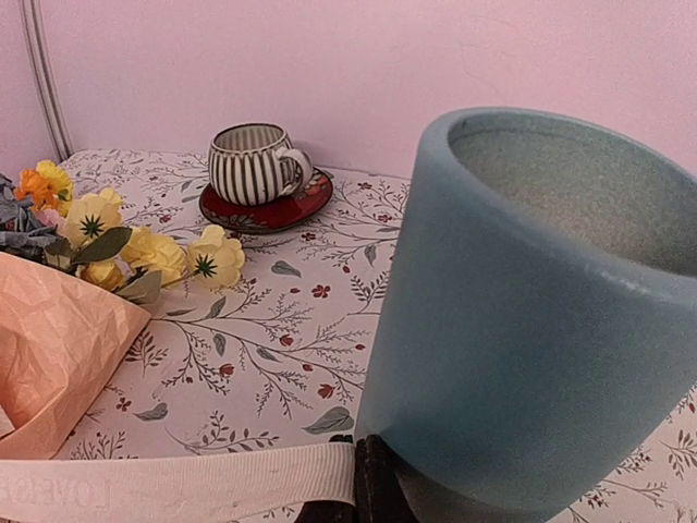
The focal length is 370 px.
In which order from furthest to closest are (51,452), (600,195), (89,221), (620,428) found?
(89,221) > (51,452) > (600,195) > (620,428)

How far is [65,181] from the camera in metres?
0.393

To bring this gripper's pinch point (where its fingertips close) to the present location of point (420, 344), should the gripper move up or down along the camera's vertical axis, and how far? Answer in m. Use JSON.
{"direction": "up", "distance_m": 0.037}

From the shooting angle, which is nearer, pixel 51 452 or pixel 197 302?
pixel 51 452

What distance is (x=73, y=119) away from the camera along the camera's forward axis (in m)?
0.564

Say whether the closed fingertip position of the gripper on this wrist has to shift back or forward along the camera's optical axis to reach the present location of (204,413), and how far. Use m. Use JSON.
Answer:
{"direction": "forward", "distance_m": 0.140}

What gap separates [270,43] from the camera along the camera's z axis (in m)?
0.412

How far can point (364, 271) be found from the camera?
1.146 ft

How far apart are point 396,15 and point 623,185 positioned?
0.374 m

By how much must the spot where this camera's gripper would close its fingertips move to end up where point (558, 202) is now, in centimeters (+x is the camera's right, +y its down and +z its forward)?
(6.0, -6.9, 0.4)

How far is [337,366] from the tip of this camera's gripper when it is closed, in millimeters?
179

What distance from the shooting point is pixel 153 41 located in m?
0.436

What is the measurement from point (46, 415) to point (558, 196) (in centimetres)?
29.3

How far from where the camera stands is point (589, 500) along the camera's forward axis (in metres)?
0.178

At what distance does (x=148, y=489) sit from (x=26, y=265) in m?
0.205

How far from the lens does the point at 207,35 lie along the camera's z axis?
0.419 metres

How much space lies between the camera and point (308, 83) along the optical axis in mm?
438

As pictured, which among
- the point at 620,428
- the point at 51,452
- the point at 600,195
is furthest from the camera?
the point at 51,452

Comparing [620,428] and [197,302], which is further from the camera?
[197,302]

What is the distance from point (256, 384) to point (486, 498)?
0.707ft

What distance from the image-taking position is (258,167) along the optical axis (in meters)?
0.369

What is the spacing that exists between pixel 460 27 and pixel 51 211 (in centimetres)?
48.1

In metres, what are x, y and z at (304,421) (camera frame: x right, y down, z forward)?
(-0.031, 0.110, 0.234)

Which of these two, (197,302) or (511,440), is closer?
(511,440)

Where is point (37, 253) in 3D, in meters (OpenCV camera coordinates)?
(-0.247, -0.005, 0.221)

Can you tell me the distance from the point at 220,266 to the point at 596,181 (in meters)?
0.279

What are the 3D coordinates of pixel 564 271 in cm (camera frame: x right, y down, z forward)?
(2.6, 0.2, 4.0)
